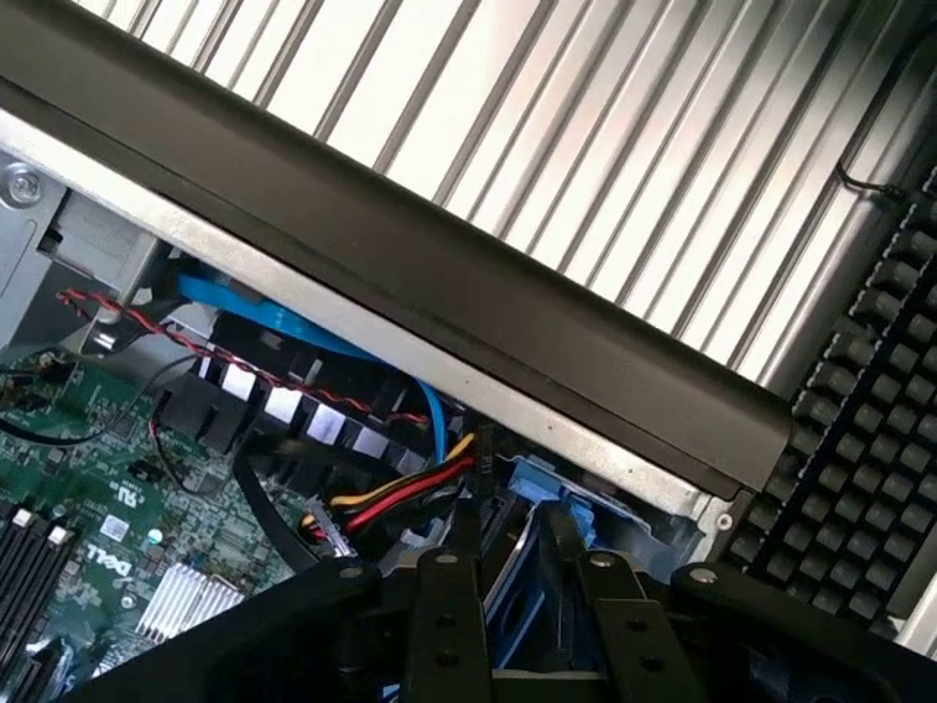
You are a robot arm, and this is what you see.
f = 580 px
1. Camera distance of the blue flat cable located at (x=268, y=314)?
About 17.8 centimeters
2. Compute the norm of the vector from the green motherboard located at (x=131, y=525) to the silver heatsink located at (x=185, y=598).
About 5.2 centimeters
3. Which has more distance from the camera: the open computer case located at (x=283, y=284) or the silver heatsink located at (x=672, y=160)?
The silver heatsink
